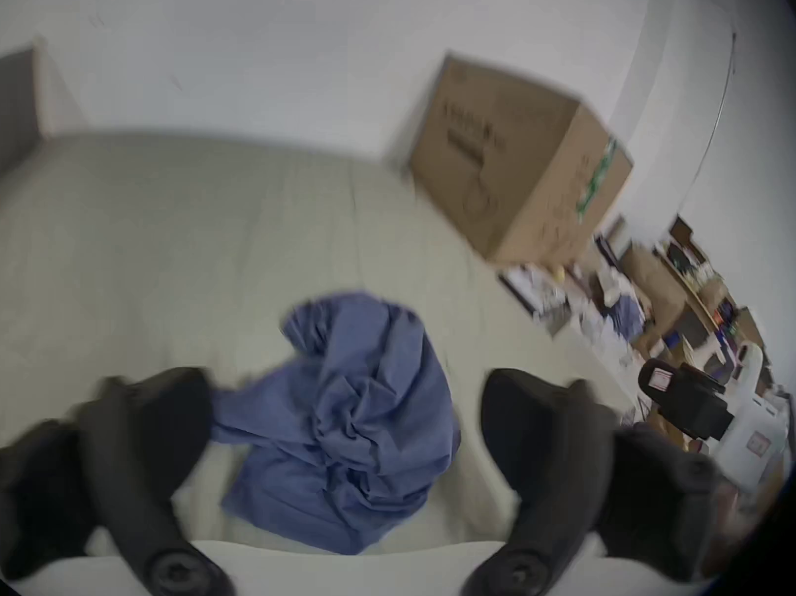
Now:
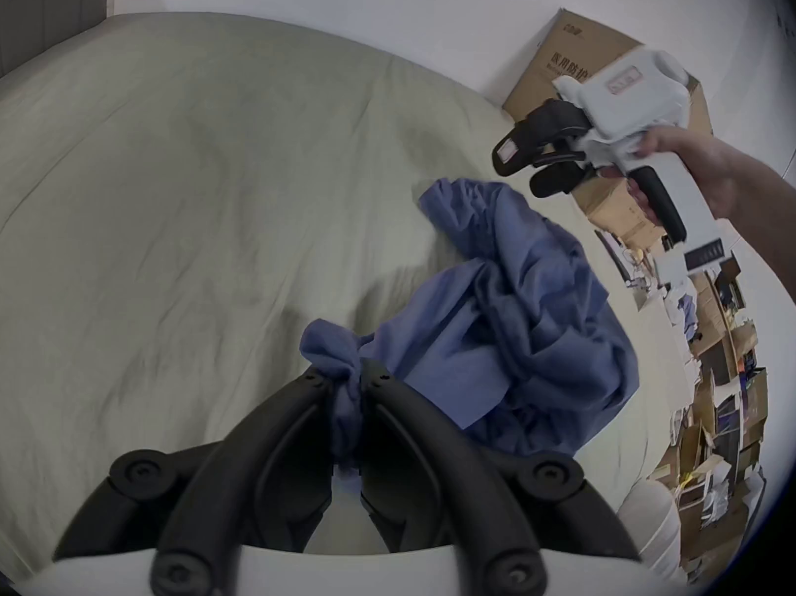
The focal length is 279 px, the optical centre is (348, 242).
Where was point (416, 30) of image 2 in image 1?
[311, 117]
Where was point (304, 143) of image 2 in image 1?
[197, 294]
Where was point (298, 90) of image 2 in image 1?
[195, 234]
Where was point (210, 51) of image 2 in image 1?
[128, 196]
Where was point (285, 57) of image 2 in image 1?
[187, 192]
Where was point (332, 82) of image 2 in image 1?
[224, 214]
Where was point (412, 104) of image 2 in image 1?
[296, 212]
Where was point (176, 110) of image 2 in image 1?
[109, 277]
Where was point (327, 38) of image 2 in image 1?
[230, 147]
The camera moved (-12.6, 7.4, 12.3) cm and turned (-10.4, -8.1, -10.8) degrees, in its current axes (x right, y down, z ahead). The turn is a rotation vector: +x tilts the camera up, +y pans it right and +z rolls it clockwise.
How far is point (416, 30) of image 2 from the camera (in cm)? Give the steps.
Match in image 1: (311, 117)
Lens distortion: too large to triangulate
Depth ≈ 72.3 cm
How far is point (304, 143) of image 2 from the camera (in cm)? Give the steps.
Match in image 1: (197, 294)
Lens distortion: too large to triangulate
Depth ≈ 28.3 cm
